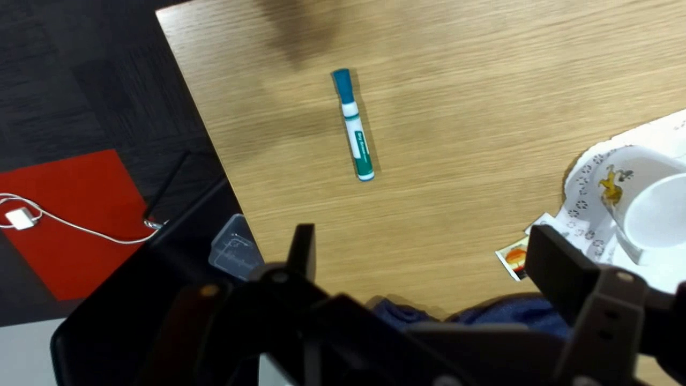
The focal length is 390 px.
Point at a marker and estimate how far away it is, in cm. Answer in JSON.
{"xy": [354, 126], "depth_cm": 44.9}
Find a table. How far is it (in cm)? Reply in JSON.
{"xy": [455, 155], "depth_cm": 47.9}
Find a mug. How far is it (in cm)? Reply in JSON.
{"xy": [639, 193], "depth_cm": 40.0}
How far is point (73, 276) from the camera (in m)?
1.627
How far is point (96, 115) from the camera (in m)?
1.283
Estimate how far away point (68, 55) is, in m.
1.180
